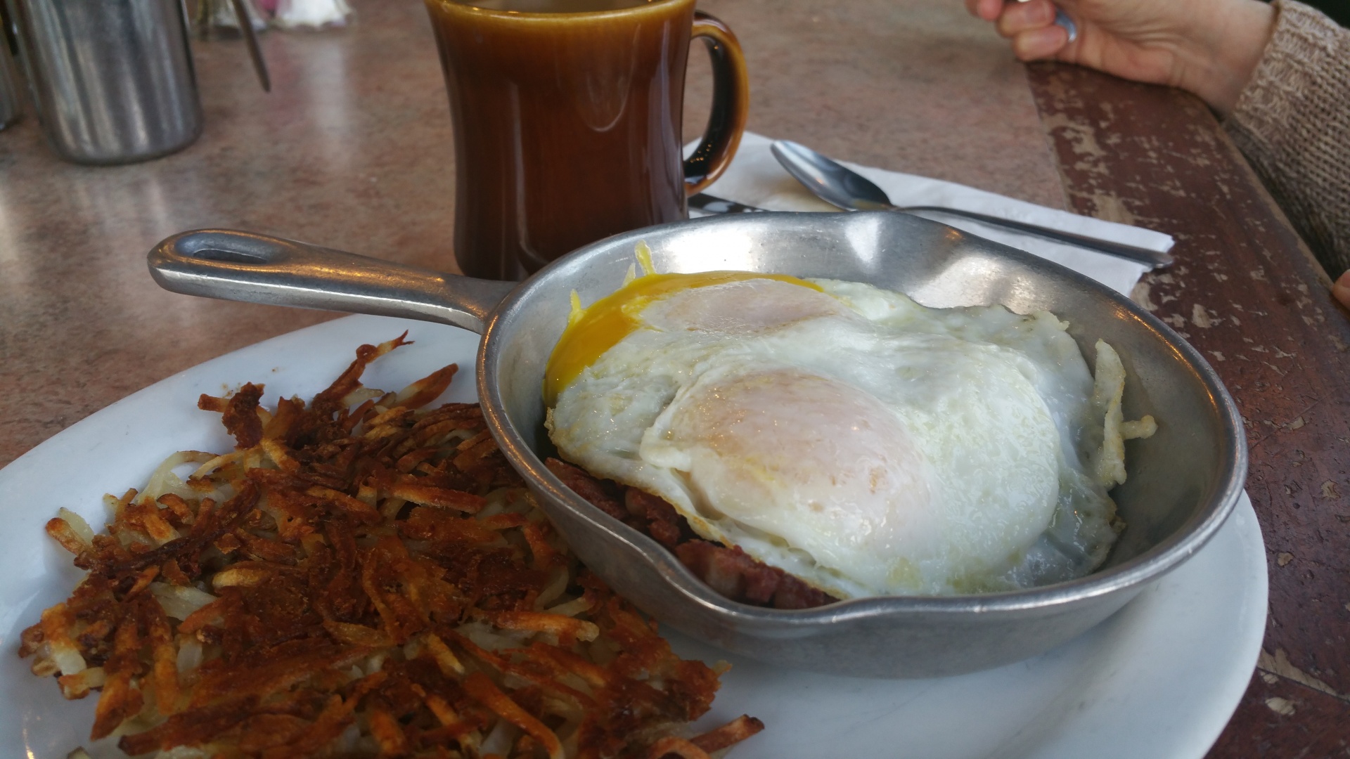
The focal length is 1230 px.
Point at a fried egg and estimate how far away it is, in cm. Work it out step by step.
Location: (846, 429)
Edge pixels: (550, 363), (1122, 477)
Apparent span = sqrt((1122 - 550)^2 + (477 - 363)^2) = 583 px
Physical span: about 13.1 cm
Distance = focal length * physical span / apparent span = 1230 * 13.1 / 583 = 27.6 cm
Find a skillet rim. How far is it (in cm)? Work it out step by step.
Location: (882, 605)
Edge pixels: (488, 416), (1238, 497)
Apparent span = sqrt((1238 - 488)^2 + (497 - 416)^2) = 754 px
Physical span: about 14.1 cm
Distance = focal length * physical span / apparent span = 1230 * 14.1 / 754 = 23.0 cm
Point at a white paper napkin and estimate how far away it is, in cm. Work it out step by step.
Location: (913, 190)
Edge pixels: (726, 169), (1164, 250)
Apparent span = sqrt((1164 - 726)^2 + (250 - 169)^2) = 445 px
Physical span: about 16.6 cm
Distance = focal length * physical span / apparent span = 1230 * 16.6 / 445 = 45.9 cm
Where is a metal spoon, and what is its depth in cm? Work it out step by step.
Location: (877, 199)
Edge pixels: (778, 161), (1169, 263)
Apparent span = sqrt((1169 - 778)^2 + (263 - 161)^2) = 404 px
Physical span: about 15.1 cm
Distance = focal length * physical span / apparent span = 1230 * 15.1 / 404 = 46.0 cm
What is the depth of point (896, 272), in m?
0.344
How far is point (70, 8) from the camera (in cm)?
44.6
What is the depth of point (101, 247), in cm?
44.3
